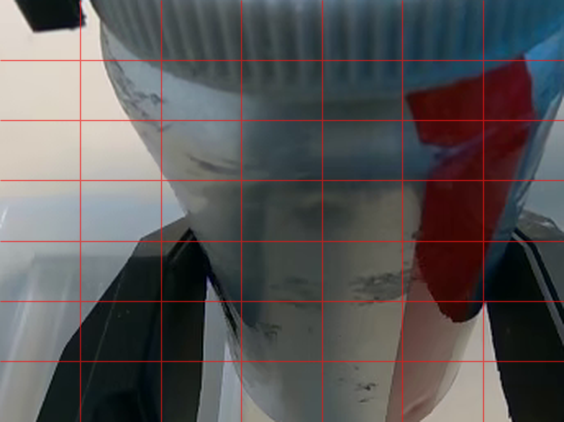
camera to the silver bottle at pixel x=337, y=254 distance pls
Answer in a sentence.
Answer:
It's roughly 3.4 inches from the lens.
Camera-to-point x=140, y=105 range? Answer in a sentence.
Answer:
It's 3.0 inches away.
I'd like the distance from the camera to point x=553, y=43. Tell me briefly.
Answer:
Estimated at 2.6 inches.
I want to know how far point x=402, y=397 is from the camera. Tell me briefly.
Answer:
Close to 4.9 inches.
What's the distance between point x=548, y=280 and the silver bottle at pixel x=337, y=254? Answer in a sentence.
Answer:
I get 1.4 inches.
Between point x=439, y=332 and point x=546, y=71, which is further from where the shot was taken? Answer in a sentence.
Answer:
Point x=439, y=332 sits farther back.
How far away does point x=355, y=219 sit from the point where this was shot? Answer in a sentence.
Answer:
I'd say 3.1 inches.
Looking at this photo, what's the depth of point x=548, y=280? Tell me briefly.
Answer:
About 3.8 inches from the camera.
